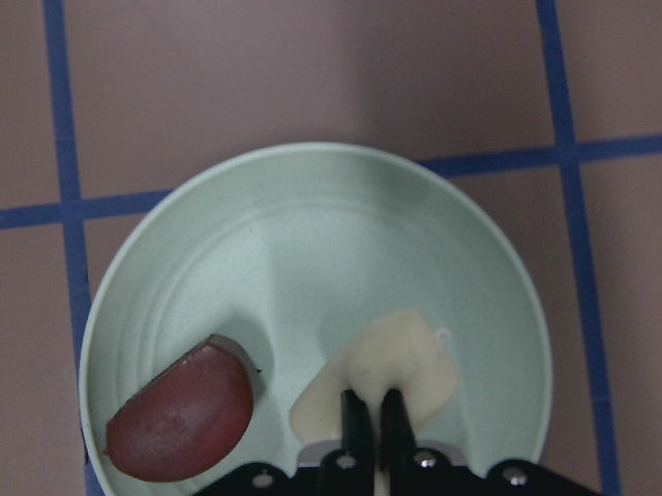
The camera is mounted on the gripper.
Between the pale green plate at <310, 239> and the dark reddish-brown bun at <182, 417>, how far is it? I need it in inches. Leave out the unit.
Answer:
4
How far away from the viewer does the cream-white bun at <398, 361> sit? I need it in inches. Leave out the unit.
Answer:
8
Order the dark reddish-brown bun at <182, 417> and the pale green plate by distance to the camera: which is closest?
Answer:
dark reddish-brown bun
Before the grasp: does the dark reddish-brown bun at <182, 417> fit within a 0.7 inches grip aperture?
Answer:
No.
